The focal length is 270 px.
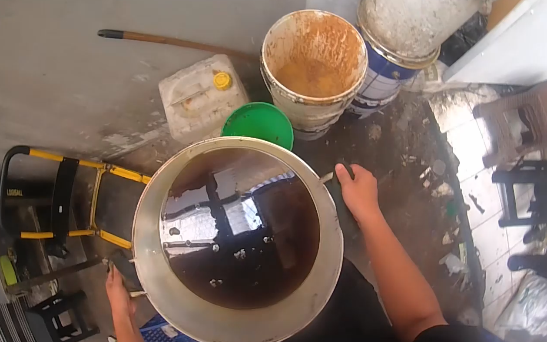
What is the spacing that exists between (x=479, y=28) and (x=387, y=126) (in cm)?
74.0

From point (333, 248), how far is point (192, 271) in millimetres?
334

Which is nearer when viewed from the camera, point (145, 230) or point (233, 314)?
point (233, 314)

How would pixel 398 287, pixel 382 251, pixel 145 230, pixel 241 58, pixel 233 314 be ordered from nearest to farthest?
pixel 398 287, pixel 382 251, pixel 233 314, pixel 145 230, pixel 241 58

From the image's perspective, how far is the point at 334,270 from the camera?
511 millimetres

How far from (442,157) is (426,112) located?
0.893 ft

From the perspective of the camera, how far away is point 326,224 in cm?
56.0

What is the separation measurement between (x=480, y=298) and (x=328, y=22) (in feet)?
5.63

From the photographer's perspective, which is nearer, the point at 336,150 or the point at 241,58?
the point at 241,58

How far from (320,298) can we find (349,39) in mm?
727

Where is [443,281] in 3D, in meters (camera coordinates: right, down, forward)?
(1.000, 0.672, 1.258)

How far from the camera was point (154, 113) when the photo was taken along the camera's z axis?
114.0cm

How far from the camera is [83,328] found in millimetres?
1193

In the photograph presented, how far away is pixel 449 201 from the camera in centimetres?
131.3

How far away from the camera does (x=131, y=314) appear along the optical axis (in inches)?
18.43

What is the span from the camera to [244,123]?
75.4 centimetres

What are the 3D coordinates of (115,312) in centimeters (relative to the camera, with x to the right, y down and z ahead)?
(-34.0, 31.0, 44.7)

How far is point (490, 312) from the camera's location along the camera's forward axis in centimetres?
106.9

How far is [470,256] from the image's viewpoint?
1.21 metres

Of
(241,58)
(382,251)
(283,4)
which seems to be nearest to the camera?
(382,251)

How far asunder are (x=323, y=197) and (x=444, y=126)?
1129 millimetres

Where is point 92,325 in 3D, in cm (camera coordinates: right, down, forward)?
(-124.3, 109.0, 130.2)

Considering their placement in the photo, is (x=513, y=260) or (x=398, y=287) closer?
(x=398, y=287)
